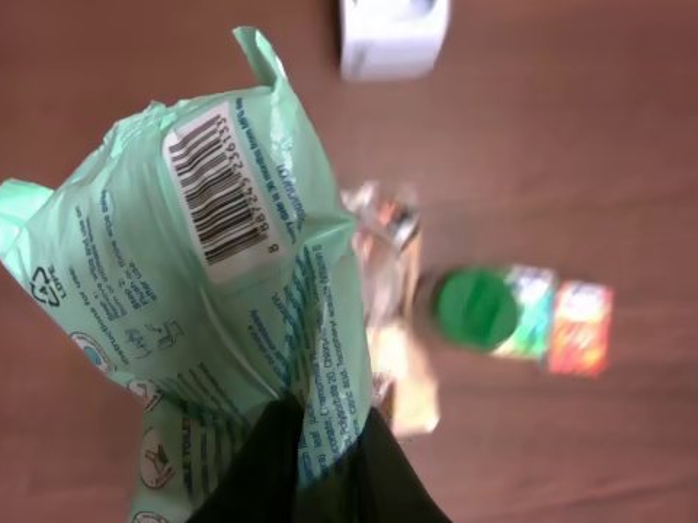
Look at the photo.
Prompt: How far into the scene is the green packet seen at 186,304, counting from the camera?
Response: 9.4 centimetres

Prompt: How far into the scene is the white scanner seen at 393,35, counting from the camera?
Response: 40.2 centimetres

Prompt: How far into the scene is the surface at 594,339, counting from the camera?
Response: 44.3 centimetres

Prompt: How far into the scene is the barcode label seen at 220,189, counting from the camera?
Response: 8.7 centimetres

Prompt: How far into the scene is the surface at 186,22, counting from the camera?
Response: 44.3 centimetres

